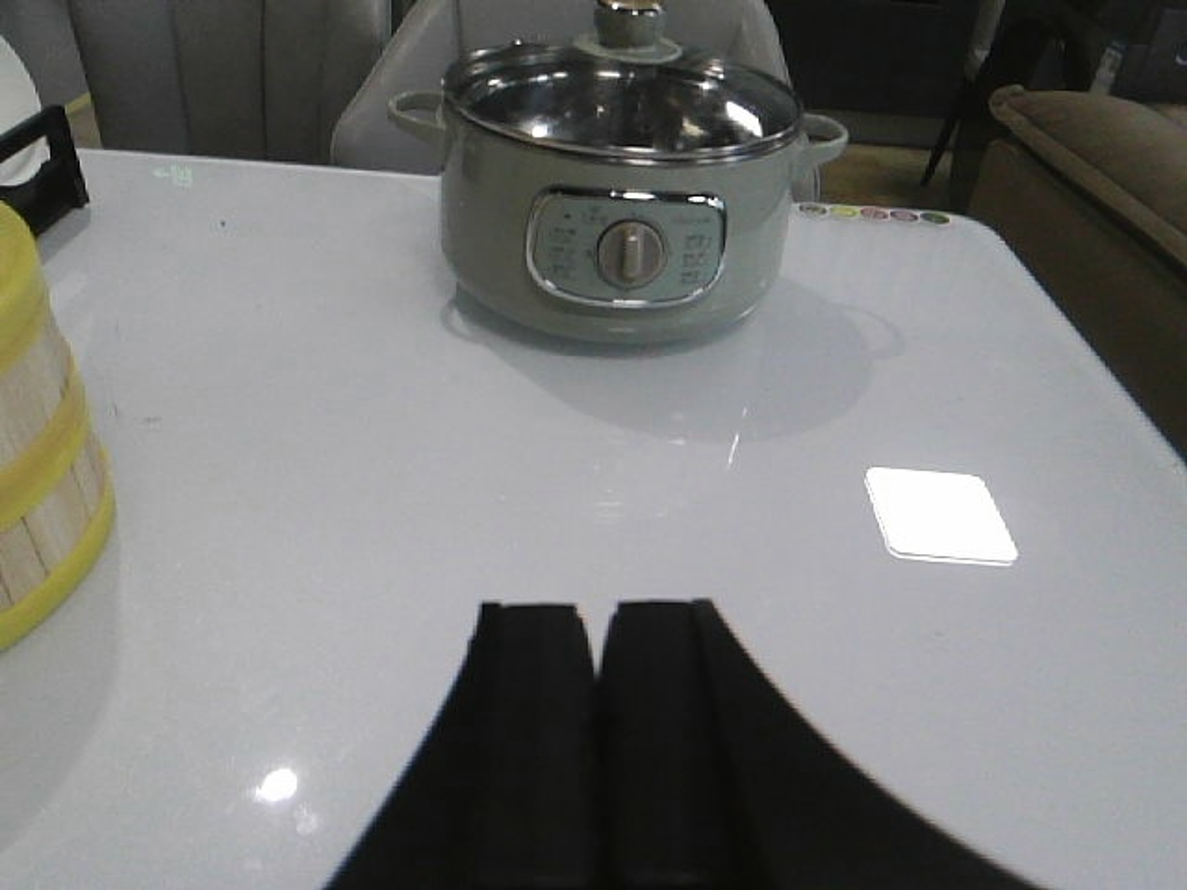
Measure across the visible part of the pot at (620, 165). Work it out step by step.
Real size ~ 25.3 cm
Edge pixels: (444, 253), (800, 106)
Size in the image = sqrt((800 - 444)**2 + (253 - 106)**2) = 385 px
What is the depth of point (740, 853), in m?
0.079
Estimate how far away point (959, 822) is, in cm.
35.1
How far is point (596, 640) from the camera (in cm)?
40.3
